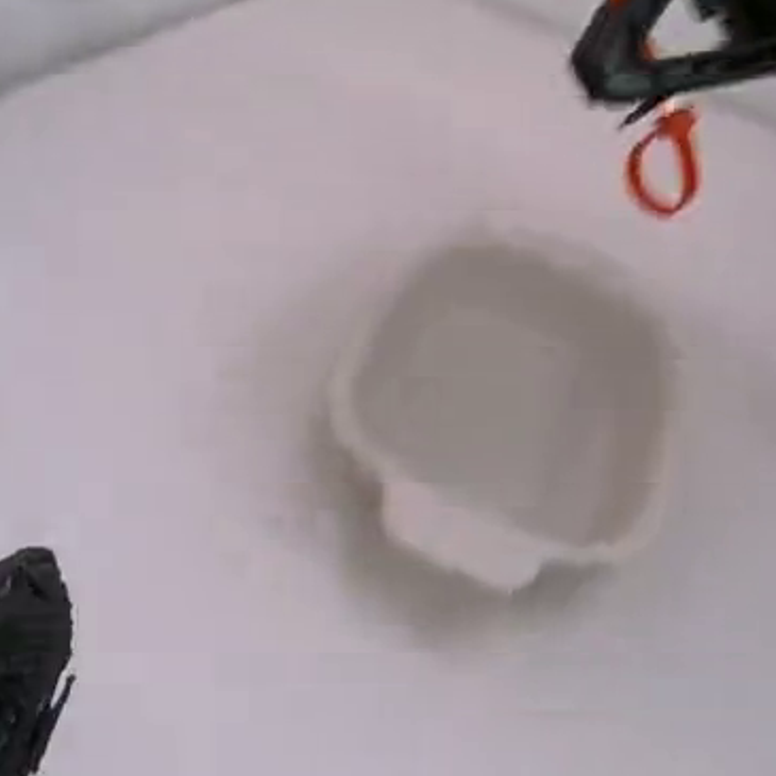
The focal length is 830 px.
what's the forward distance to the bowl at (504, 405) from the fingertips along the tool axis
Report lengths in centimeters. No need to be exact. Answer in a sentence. Along where the gripper points, the separation between its tips and the bowl at (504, 405) is 27 centimeters.
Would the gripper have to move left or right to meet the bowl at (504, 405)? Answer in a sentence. To reach the bowl at (504, 405), the hand has to go right.
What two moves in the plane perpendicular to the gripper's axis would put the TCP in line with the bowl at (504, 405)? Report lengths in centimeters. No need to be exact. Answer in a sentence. It's 2 centimeters right and 16 centimeters down in the gripper's frame.
